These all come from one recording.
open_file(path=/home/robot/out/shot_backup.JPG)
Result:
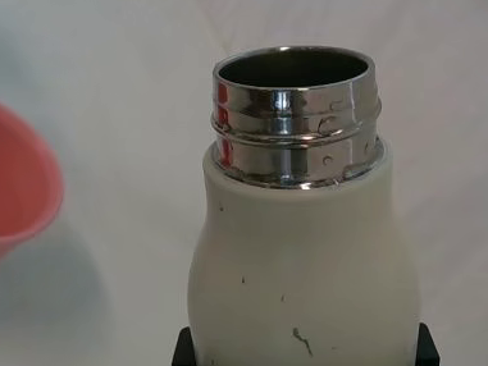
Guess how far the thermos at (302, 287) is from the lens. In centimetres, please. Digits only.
12.1
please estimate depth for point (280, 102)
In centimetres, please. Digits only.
10.9
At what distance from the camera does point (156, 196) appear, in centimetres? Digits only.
38.0
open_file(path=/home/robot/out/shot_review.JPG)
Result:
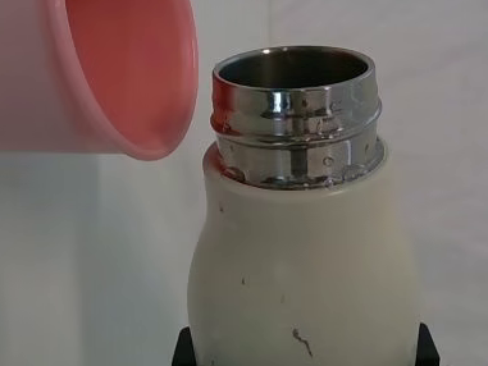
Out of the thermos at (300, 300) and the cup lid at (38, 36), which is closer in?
cup lid
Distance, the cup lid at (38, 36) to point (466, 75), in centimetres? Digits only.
47.7
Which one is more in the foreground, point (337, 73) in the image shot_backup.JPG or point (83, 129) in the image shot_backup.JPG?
point (337, 73) in the image shot_backup.JPG
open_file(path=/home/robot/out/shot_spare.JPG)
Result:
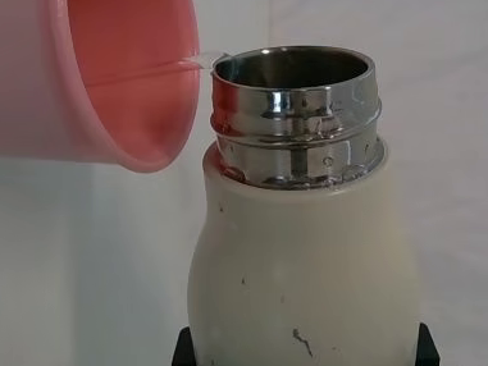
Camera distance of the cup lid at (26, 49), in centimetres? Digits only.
9.9
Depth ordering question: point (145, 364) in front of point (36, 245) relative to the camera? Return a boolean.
False
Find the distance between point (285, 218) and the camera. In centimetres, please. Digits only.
11.5
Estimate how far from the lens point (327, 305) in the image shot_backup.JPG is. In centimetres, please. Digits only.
12.2
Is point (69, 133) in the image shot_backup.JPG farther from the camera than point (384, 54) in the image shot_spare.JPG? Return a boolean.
False
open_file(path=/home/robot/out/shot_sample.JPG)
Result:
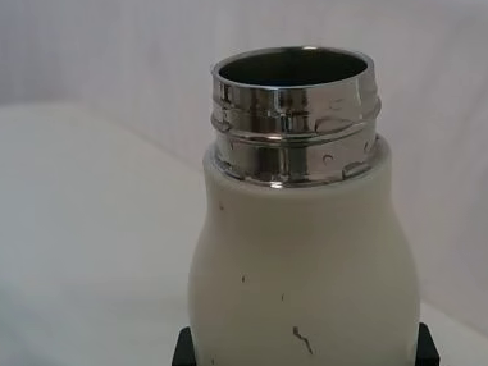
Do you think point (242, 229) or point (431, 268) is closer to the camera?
point (242, 229)
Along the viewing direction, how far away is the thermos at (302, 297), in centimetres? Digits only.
12.1
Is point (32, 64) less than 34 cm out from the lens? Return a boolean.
False
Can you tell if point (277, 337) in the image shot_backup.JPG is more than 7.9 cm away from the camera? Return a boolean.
True
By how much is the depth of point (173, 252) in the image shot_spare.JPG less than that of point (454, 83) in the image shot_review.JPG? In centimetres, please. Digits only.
17.2
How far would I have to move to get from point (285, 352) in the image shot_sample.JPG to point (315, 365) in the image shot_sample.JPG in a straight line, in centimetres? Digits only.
0.9
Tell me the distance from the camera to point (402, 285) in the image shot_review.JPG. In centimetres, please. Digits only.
13.1
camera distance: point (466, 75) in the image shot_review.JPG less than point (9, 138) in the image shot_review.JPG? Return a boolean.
False
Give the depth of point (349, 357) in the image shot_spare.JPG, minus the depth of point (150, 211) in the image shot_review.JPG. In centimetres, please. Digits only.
-16.8
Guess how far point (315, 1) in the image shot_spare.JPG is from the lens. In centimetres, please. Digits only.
55.5
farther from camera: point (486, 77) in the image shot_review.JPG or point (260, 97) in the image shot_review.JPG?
point (486, 77) in the image shot_review.JPG
